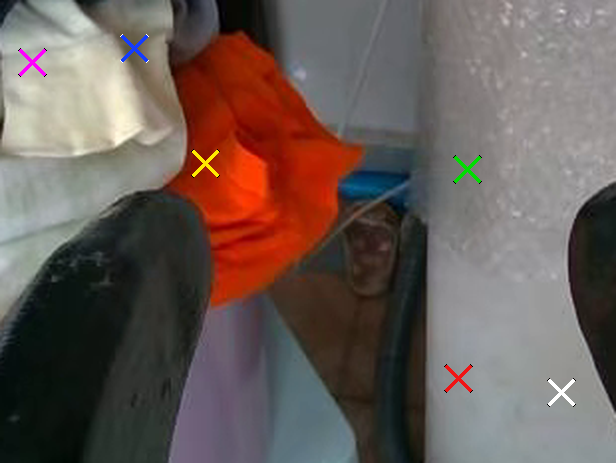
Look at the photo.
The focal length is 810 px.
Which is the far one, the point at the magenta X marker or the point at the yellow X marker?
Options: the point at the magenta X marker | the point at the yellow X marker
the point at the yellow X marker
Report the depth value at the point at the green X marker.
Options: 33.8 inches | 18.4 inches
18.4 inches
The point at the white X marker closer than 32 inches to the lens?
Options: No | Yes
Yes
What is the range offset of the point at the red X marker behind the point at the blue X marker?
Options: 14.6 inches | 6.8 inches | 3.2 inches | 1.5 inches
14.6 inches
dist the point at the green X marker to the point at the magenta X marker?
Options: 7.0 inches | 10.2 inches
10.2 inches
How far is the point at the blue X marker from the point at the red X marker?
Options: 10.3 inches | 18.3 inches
18.3 inches
